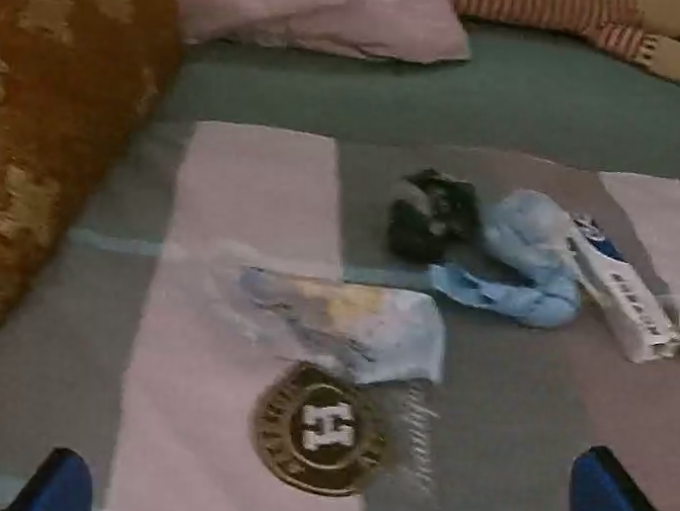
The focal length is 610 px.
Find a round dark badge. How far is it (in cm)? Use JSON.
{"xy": [316, 433], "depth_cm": 32.0}
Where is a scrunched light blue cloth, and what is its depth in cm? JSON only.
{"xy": [525, 227], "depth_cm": 41.6}
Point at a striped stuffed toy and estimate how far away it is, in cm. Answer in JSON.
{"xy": [635, 4], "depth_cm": 89.1}
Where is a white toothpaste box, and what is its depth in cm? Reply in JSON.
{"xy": [618, 290], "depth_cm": 40.3}
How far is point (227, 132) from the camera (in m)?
0.54
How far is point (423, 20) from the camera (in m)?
0.73
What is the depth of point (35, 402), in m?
0.31
